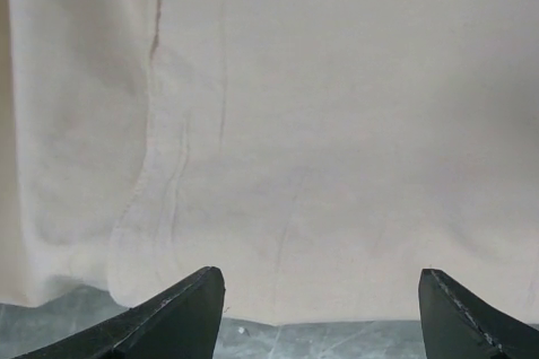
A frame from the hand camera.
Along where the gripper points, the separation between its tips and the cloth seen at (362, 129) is 0.148 m.
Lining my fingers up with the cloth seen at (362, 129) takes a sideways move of 0.018 m right.
